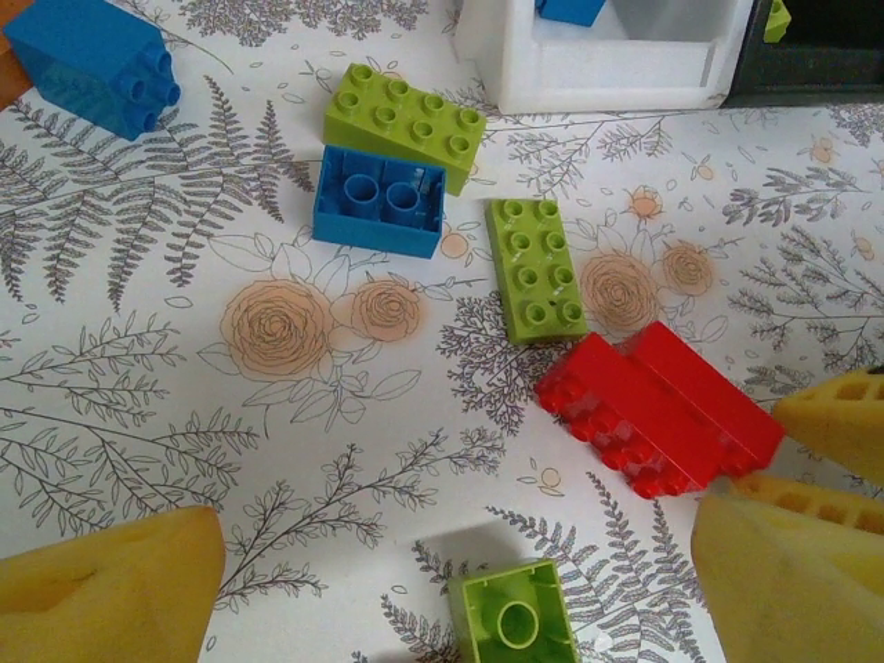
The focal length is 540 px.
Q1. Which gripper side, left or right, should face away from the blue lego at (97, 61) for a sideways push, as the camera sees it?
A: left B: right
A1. B

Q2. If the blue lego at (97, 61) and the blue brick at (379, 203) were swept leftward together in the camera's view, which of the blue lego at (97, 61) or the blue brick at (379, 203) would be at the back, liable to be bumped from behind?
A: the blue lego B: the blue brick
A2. B

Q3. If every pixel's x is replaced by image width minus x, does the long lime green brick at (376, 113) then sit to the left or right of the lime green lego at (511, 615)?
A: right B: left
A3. A

